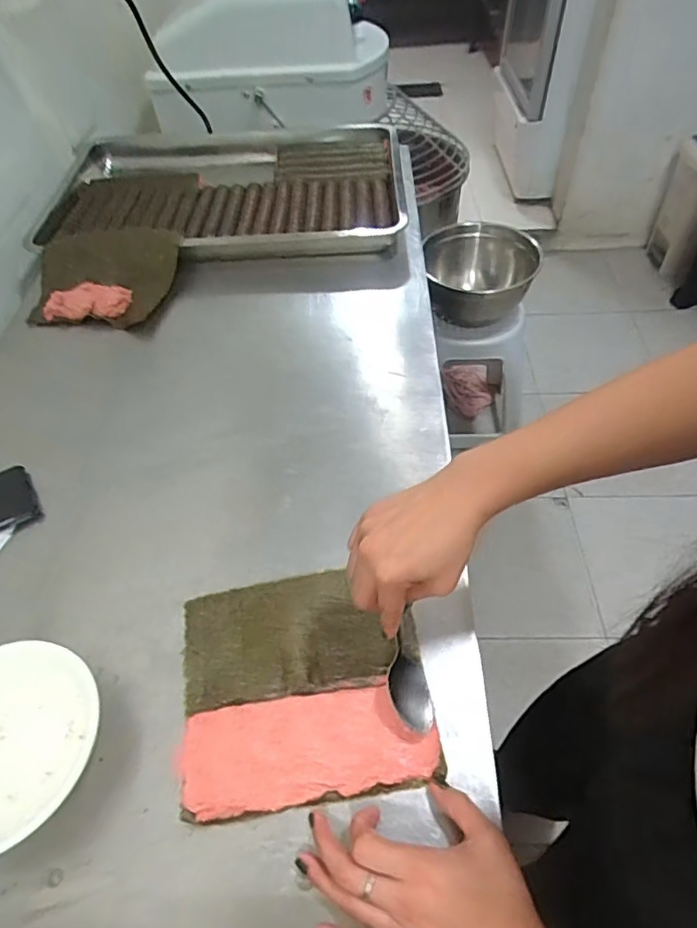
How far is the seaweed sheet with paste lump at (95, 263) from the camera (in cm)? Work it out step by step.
Endpoints: (40, 277), (175, 277)
Physical size ≈ 19.7 cm
Size in the image = 175 − 40 = 135 px
Focal length ≈ 550 px
Distance from the camera = focal length × physical size ÷ size in the image = 550 × 19.7 ÷ 135 = 80.3 cm
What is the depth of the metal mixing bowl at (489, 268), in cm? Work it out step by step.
Endpoints: (424, 260), (541, 260)
Physical size ≈ 27.9 cm
Size in the image = 541 − 424 = 117 px
Distance from the camera = focal length × physical size ÷ size in the image = 550 × 27.9 ÷ 117 = 131.2 cm
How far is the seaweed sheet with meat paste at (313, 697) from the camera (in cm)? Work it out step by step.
Endpoints: (180, 764), (445, 764)
Physical size ≈ 22.1 cm
Size in the image = 445 − 180 = 265 px
Distance from the camera = focal length × physical size ÷ size in the image = 550 × 22.1 ÷ 265 = 45.9 cm
